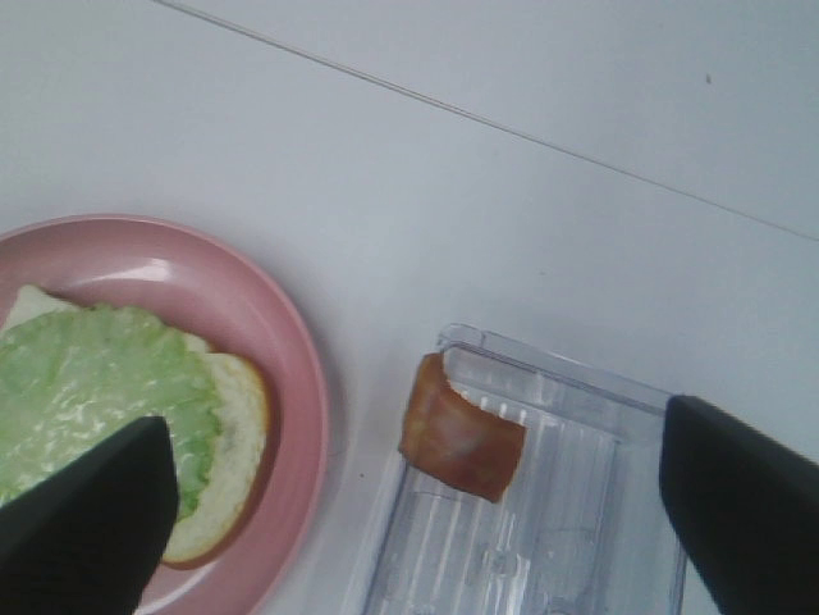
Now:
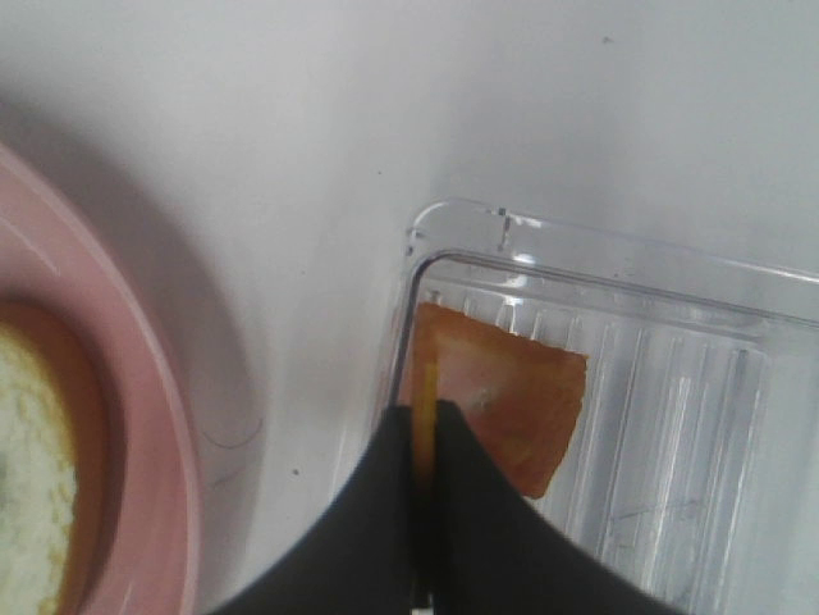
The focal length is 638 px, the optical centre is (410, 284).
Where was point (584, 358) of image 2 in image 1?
[524, 428]
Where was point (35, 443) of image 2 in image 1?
[252, 419]
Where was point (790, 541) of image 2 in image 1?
[654, 569]
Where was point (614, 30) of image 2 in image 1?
[544, 267]
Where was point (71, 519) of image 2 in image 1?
[259, 461]
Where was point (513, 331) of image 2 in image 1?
[489, 412]
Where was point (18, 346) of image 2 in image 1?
[252, 373]
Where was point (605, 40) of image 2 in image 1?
[540, 271]
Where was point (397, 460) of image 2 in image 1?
on the gripper
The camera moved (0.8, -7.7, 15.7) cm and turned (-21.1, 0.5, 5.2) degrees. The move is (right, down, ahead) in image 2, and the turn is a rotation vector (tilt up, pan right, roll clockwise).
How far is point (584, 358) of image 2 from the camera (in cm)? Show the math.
Same point in image 1: (524, 428)
Lens distortion: small
With the camera's turn undone = (524, 428) rotated by (21.1, -0.5, -5.2) degrees = (519, 180)
Parallax in y = 180 - 358 = -178 px
Pixels from centre = 180 - 284 = -104 px
Depth = (focal length · move down - pixels from centre · move ahead) / parallax = (638 · (-7.7) - (-104) · 15.7) / (-178) = (-4912.6 - (-1632.8)) / (-178) = -3279.8 / (-178) = 18.4 cm
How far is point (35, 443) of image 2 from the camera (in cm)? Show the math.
Same point in image 1: (252, 419)
Lens distortion: small
With the camera's turn undone = (252, 419) rotated by (21.1, -0.5, -5.2) degrees = (250, 196)
Parallax in y = 196 - 443 = -247 px
Pixels from centre = 196 - 284 = -88 px
Depth = (focal length · move down - pixels from centre · move ahead) / parallax = (638 · (-7.7) - (-88) · 15.7) / (-247) = (-4912.6 - (-1381.6)) / (-247) = -3531 / (-247) = 14.3 cm
